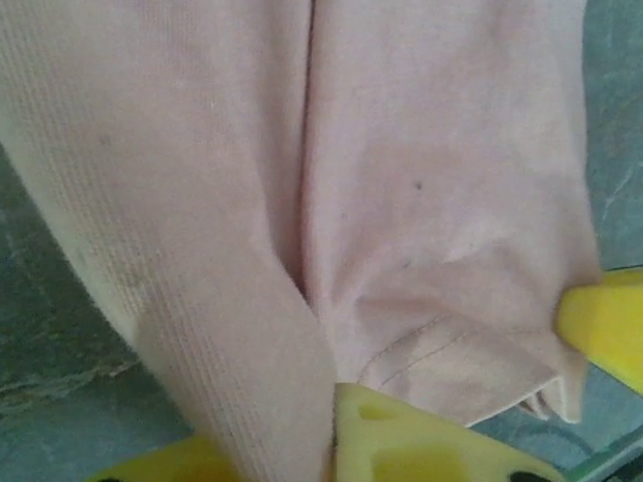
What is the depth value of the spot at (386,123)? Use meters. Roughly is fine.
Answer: 0.13
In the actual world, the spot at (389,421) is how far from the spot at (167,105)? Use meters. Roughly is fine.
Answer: 0.06
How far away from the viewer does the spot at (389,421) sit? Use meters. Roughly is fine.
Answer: 0.07
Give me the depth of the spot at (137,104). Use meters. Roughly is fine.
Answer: 0.08
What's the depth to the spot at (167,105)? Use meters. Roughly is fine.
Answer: 0.09
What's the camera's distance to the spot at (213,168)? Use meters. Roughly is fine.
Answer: 0.10
